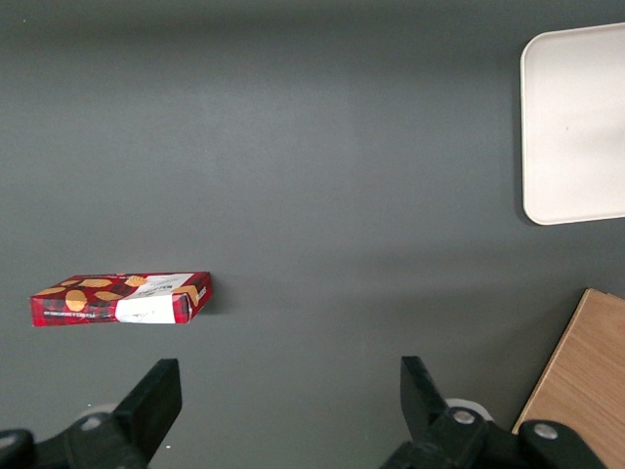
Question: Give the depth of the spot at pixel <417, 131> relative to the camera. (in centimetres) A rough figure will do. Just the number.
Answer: 54

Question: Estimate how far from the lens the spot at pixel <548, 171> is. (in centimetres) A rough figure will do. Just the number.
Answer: 54

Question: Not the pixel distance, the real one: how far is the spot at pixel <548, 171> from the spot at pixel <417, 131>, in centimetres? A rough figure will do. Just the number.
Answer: 20

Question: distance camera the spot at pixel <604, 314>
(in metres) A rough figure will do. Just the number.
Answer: 0.52

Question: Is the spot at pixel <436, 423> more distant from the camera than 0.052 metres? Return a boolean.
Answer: true

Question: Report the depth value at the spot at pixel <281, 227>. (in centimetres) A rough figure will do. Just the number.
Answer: 56

